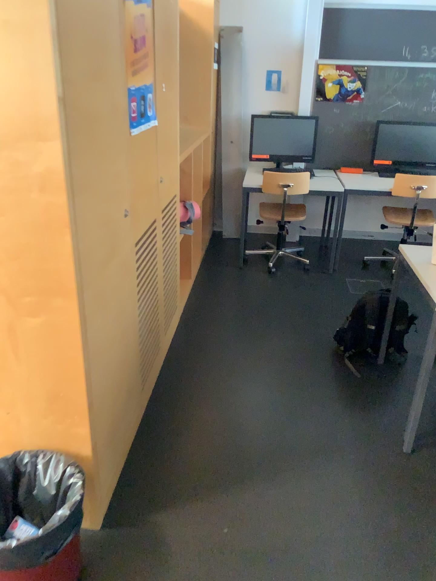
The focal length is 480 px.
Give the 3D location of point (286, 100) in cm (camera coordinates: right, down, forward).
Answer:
(63, -169, 443)

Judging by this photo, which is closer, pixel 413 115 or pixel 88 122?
pixel 88 122

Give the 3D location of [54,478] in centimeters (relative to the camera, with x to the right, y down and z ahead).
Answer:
(-50, 60, 149)

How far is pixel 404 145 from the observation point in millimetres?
4230

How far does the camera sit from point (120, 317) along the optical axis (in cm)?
185

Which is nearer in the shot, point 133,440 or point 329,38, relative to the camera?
point 133,440

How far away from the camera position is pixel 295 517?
1.82 m

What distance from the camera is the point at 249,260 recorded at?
14.0 feet

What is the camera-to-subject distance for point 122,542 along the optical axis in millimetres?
1698

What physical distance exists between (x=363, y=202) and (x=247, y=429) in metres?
3.09

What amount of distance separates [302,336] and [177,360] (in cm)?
84

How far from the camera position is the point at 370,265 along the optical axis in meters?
4.24

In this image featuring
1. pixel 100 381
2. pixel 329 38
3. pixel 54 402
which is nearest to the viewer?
pixel 54 402

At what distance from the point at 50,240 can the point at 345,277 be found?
123 inches

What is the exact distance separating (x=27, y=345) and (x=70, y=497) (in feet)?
1.53

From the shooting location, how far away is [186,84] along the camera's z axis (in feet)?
13.3

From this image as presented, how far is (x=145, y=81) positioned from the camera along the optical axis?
202cm

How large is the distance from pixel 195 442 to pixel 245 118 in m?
3.36

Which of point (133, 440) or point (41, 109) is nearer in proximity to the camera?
point (41, 109)

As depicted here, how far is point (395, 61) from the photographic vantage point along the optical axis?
418 cm

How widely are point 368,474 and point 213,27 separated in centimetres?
382

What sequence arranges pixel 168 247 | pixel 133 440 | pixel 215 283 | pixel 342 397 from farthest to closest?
1. pixel 215 283
2. pixel 168 247
3. pixel 342 397
4. pixel 133 440

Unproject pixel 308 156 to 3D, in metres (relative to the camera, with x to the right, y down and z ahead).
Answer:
(0.82, -1.15, 4.34)
